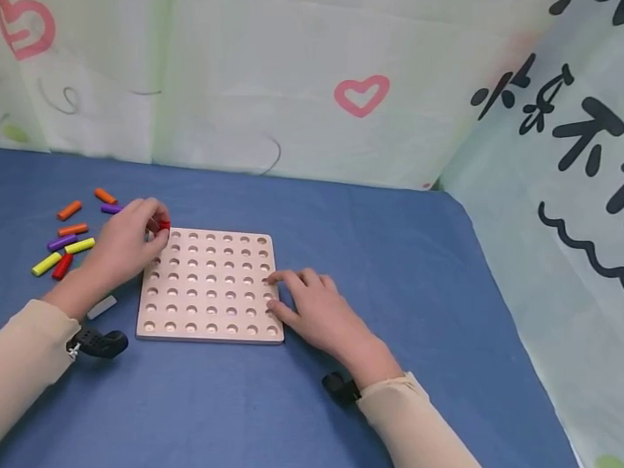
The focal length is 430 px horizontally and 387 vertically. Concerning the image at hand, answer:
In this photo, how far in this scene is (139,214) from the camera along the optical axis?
49.0 centimetres

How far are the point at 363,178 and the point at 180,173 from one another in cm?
33.4

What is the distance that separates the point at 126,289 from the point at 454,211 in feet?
1.982

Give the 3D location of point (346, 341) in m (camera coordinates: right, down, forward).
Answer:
(0.035, 0.133, 0.510)

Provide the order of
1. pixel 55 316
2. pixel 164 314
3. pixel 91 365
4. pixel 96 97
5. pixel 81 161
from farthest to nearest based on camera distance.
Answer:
pixel 81 161
pixel 96 97
pixel 164 314
pixel 91 365
pixel 55 316

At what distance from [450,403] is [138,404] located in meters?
0.386

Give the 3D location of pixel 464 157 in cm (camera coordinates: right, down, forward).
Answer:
(27.7, -16.2, 87.3)

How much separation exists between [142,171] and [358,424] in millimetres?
524

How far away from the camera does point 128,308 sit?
1.733ft

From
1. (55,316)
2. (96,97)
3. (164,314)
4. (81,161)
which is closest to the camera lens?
(55,316)

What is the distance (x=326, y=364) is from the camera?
0.577m

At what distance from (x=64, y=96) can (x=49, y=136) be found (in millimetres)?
94

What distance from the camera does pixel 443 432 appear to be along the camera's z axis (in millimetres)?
460

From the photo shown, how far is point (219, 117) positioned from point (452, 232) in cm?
45.8

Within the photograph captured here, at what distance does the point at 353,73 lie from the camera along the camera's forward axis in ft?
2.107

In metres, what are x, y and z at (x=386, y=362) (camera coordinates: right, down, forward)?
(0.075, 0.152, 0.502)

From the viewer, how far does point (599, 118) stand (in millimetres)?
608

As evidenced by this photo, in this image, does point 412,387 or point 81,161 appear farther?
point 81,161

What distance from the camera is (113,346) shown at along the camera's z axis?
1.444 ft

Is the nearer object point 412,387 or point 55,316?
point 55,316

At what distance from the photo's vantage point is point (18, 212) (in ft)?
1.841

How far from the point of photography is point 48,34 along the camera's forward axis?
52.4 cm

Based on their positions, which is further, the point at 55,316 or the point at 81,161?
the point at 81,161
